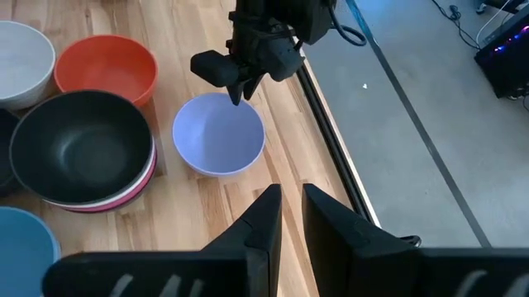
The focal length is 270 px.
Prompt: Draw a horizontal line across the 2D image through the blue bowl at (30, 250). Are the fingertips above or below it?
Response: above

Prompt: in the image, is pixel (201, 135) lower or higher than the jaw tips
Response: higher

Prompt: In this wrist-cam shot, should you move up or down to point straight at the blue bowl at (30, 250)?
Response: down

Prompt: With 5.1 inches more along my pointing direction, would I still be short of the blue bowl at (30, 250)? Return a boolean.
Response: true

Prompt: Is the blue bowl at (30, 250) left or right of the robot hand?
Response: left

